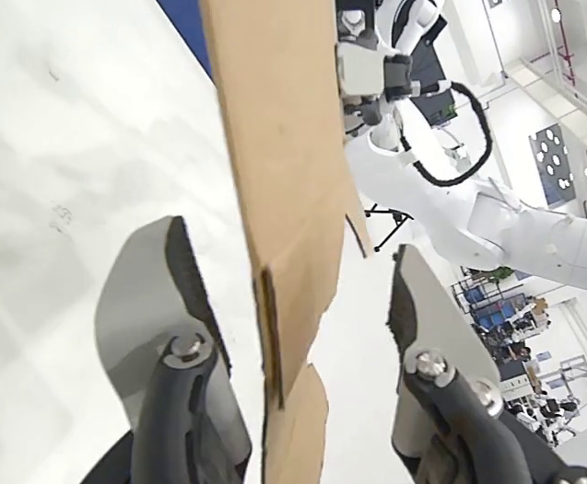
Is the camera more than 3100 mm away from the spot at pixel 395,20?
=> no
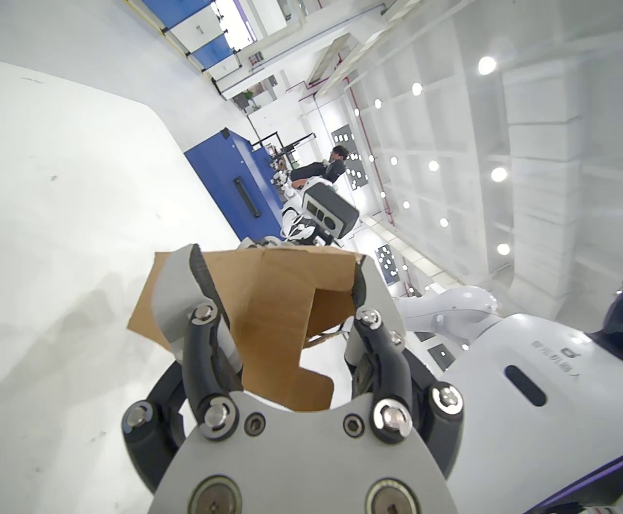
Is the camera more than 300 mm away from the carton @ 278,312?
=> no
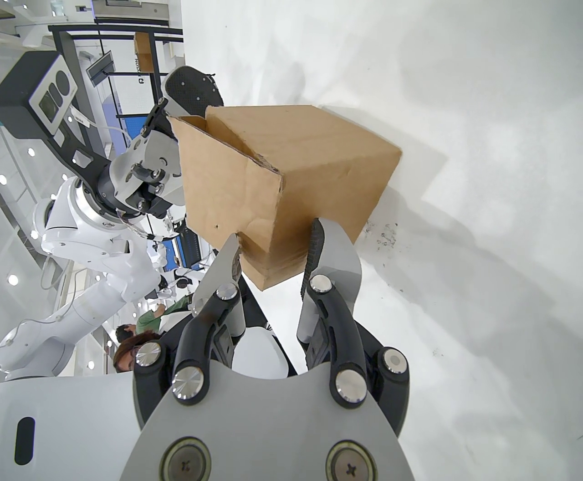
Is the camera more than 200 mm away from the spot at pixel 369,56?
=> no
